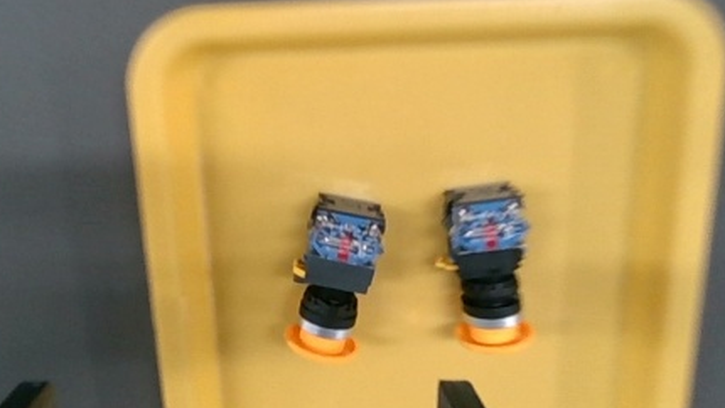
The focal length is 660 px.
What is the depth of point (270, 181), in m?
0.34
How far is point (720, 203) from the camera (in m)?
0.33
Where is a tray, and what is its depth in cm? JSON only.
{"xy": [238, 105], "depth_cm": 32.6}
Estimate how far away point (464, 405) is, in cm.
13.5
